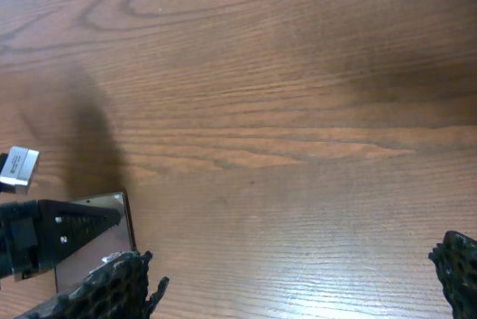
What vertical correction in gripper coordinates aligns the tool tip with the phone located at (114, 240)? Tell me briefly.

It's 168 mm down.

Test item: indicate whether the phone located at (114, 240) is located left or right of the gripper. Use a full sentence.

Relative to the gripper, the phone located at (114, 240) is on the left.

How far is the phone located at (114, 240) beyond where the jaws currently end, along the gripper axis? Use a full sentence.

Depth-wise, along the approach, the phone located at (114, 240) lies in front of the fingers by 214 mm.

